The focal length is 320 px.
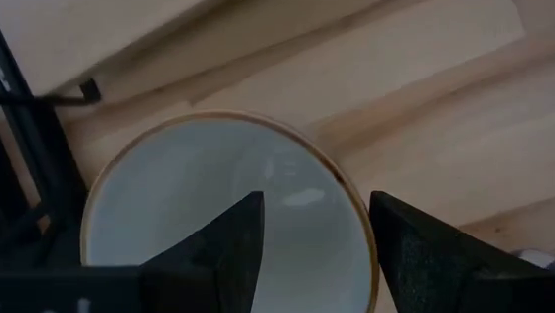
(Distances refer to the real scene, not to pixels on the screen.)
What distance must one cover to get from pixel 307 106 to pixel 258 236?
12.5 cm

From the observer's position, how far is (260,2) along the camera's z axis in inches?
7.89

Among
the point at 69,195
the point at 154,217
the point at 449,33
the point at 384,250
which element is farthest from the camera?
the point at 69,195

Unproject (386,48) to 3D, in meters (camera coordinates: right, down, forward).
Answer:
(0.066, -0.065, 0.189)

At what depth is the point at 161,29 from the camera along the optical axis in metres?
0.175

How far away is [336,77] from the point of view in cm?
19.7

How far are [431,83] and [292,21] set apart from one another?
0.093 meters

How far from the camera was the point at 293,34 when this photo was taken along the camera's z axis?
7.83 inches

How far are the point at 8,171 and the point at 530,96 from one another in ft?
1.151

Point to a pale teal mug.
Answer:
(186, 188)

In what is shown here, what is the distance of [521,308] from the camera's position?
1.74 inches

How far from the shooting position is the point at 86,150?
0.241 meters

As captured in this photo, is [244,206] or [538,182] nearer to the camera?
[244,206]

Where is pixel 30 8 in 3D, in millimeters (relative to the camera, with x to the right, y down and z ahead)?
(-138, -82, 182)

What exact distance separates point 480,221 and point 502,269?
161 mm

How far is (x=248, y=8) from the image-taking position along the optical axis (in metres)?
0.202

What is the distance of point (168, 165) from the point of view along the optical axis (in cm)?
13.0

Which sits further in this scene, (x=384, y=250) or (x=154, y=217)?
(x=154, y=217)
